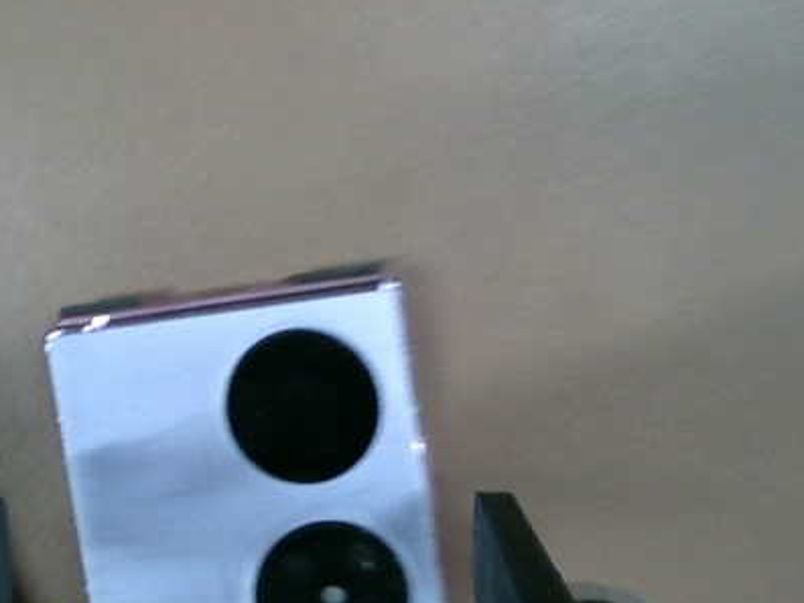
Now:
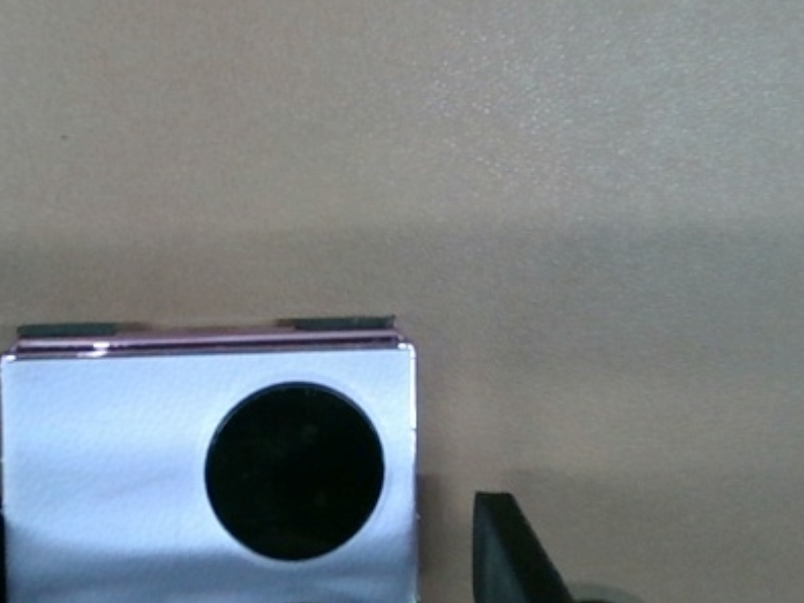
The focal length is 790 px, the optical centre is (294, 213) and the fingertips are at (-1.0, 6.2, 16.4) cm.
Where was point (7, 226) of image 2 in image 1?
[38, 310]
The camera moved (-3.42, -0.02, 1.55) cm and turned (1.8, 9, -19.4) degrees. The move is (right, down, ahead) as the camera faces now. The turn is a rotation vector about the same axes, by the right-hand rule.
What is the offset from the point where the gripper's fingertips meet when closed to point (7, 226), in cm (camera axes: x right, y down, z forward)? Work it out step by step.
Same point in image 1: (38, 310)
Lens distortion: small
With the camera's turn undone = (38, 310) rotated by (-1.8, -9, 19.4) degrees = (-130, 223)
Disparity in x = -130 - 7 = -137 px
Pixels from centre = -130 - 294 = -424 px
Depth = (focal length * move right - pixels from centre * move ahead) / disparity = (790 * (-3.42) - (-424) * 1.55) / (-137) = (-2701.8 - (-657.2)) / (-137) = -2044.6 / (-137) = 14.9 cm
Right of the camera = (x - centre x) * depth / focal length = (7 - 294) * 14.9 / 790 = -5.4 cm
Down from the camera = (y - centre y) * depth / focal length = (226 - 213) * 14.9 / 790 = 0.2 cm
From the fingertips = (right, down, depth) - fingertips = (-5.4, 0.2, 14.9) - (-1.0, 6.2, 16.4) = (-4.4, -6.0, -1.5) cm
Between the fingers? no
